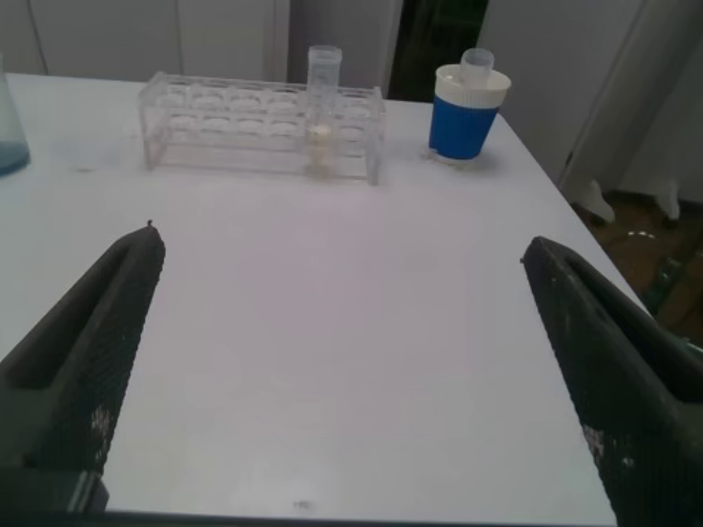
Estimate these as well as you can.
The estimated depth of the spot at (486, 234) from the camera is 17 inches.
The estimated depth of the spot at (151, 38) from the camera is 50 inches.
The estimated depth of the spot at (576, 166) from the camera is 66 inches.
